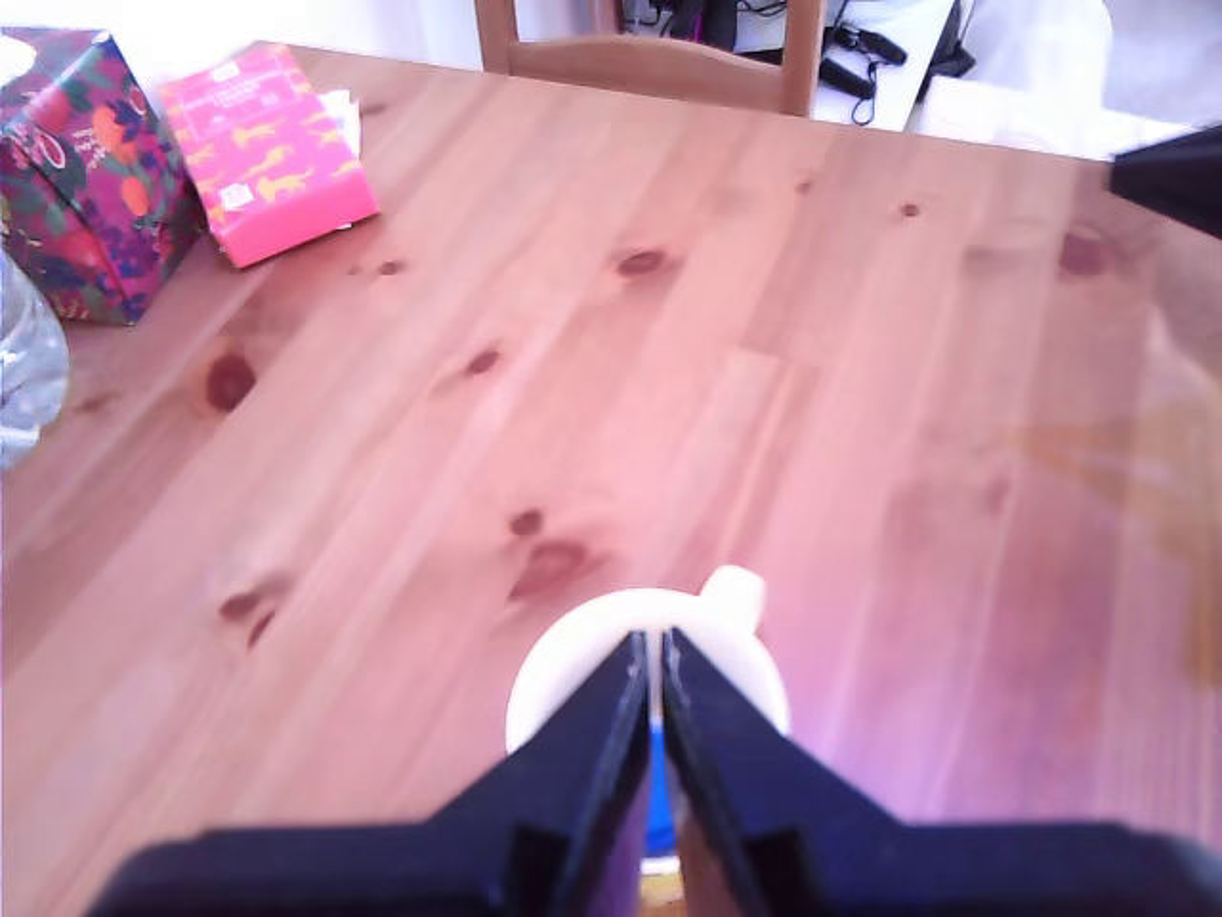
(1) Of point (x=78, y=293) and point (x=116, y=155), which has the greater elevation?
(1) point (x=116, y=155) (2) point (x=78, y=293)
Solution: 1
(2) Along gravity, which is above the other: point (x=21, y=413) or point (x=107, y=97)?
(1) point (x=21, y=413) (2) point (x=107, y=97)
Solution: 2
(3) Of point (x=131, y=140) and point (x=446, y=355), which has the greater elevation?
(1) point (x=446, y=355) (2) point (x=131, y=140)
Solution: 2
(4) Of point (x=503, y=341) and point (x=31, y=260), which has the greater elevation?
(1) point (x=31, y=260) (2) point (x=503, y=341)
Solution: 1
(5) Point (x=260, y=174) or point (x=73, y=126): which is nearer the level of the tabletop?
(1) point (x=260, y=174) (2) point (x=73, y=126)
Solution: 1
